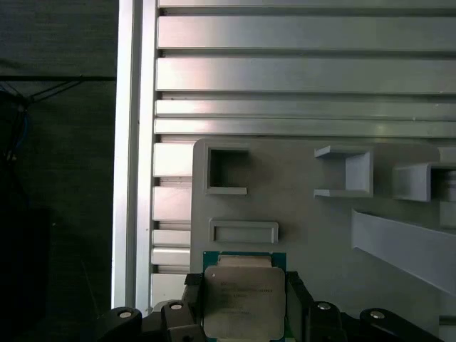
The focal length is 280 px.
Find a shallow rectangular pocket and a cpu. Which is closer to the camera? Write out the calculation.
Shallow rectangular pocket: pixel (244, 232), depth: about 24.1 cm
Cpu: pixel (244, 303), depth: about 14.8 cm
Comparison: 14.8 < 24.1
Answer: cpu
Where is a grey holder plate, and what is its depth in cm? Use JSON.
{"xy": [307, 228], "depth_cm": 24.7}
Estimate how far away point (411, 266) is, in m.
0.17
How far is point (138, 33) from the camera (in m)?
0.27
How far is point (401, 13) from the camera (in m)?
0.26
